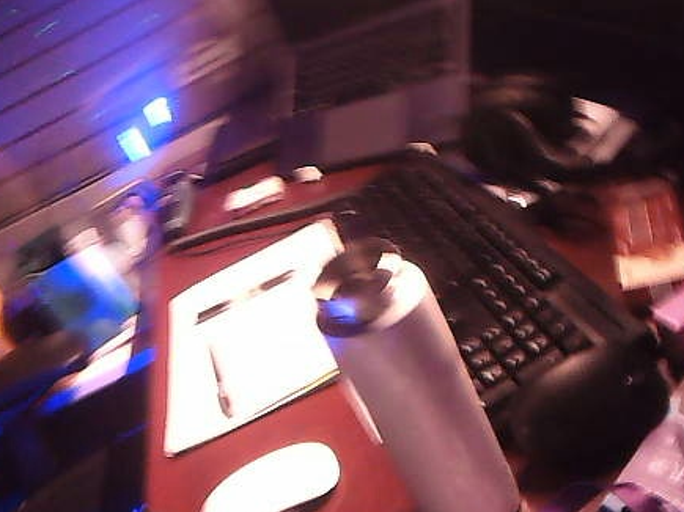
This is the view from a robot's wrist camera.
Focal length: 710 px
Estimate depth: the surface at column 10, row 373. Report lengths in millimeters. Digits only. 1037
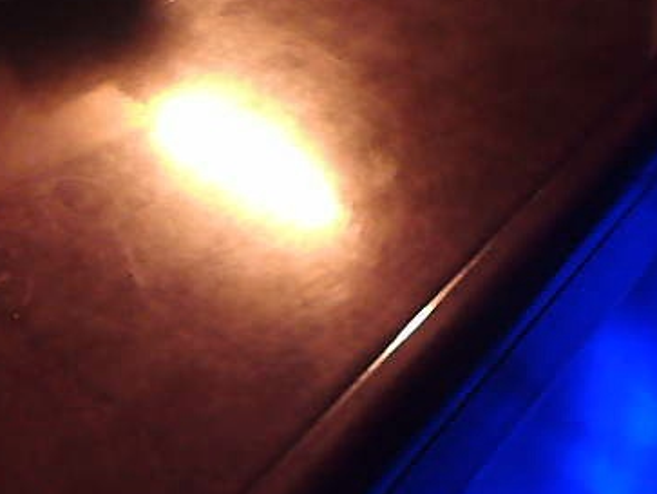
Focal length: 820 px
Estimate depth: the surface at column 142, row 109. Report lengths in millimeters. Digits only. 293
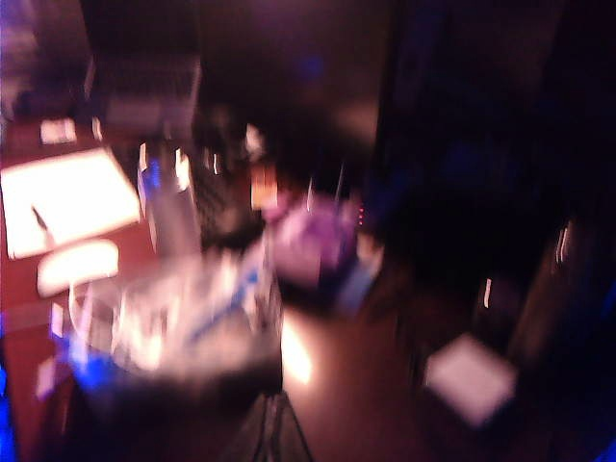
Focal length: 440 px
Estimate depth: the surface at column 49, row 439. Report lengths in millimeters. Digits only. 458
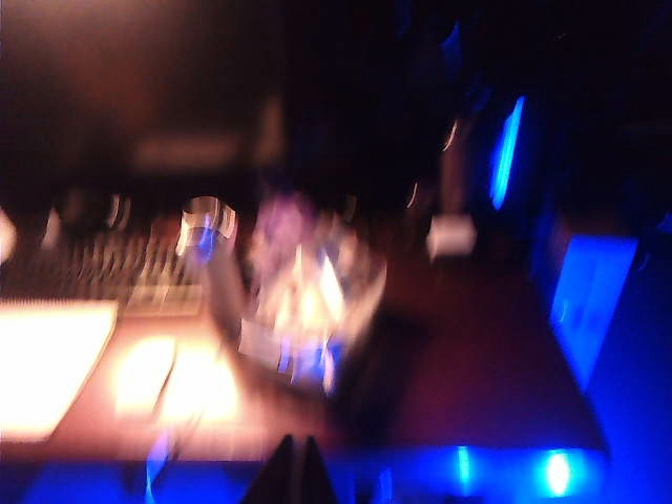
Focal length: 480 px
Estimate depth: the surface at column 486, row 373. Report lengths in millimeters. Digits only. 676
